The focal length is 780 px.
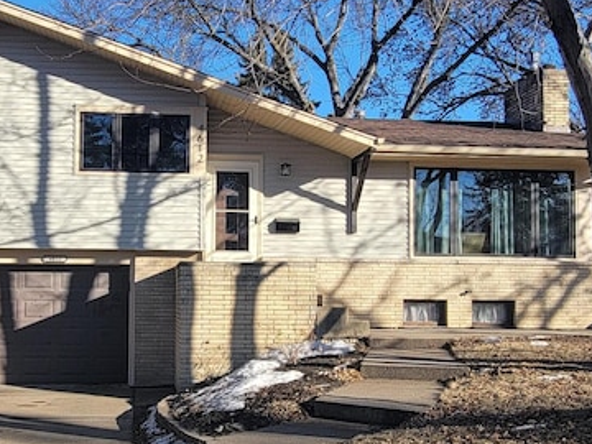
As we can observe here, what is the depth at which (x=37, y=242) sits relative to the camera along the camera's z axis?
13.0 m

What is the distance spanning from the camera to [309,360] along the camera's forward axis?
34.7 ft

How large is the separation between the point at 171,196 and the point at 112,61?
102 inches

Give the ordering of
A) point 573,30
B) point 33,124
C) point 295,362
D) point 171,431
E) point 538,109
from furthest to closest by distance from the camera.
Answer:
point 538,109 > point 33,124 > point 295,362 > point 171,431 > point 573,30

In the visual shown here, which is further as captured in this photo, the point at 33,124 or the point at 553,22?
the point at 33,124

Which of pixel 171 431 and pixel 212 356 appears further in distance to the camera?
pixel 212 356

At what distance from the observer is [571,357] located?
9.92 meters

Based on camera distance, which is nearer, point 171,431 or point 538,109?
point 171,431

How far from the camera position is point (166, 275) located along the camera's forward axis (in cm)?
1354

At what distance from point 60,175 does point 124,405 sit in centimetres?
420

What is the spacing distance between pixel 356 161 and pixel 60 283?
5.83 m

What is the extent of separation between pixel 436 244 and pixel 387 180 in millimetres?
1503

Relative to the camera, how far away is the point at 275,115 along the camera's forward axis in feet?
45.3

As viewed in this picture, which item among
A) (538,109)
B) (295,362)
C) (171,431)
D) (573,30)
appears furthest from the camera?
(538,109)

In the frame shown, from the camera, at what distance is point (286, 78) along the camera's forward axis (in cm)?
2410

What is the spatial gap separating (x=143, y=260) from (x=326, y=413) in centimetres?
642

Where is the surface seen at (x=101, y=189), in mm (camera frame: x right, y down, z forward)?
(-3370, -562, 13241)

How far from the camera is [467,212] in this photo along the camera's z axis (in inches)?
592

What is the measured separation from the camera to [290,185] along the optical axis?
47.6 feet

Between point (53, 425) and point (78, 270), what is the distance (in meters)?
4.41

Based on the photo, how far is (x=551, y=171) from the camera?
15370 millimetres

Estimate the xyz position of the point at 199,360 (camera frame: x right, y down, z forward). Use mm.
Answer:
(-1518, 2196, 12125)

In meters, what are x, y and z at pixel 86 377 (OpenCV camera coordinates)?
(-3.73, 2.77, 13.46)
